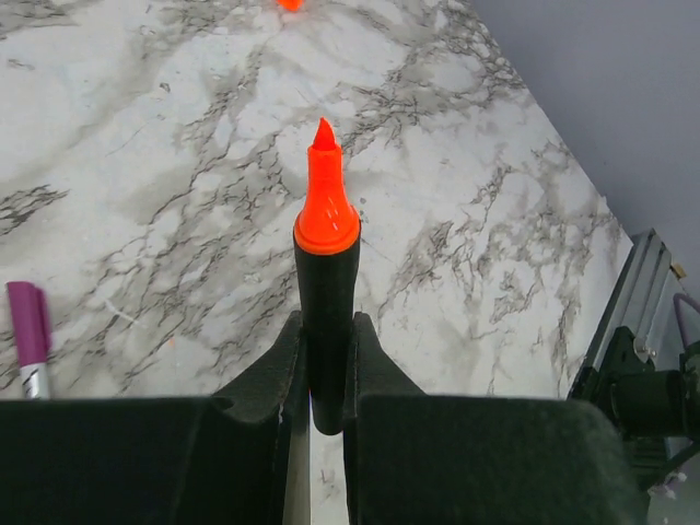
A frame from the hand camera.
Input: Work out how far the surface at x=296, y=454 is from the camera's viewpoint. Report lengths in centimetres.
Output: That's 7.1cm.
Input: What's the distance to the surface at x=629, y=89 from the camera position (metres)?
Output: Somewhere near 0.548m.
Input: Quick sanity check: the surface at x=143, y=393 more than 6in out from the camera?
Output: Yes
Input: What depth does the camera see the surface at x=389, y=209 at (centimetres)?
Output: Roughly 37.1cm.
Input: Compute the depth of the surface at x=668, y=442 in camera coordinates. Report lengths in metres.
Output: The depth is 0.463m.
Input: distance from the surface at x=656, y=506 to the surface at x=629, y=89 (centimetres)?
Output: That's roughly 49.2cm.
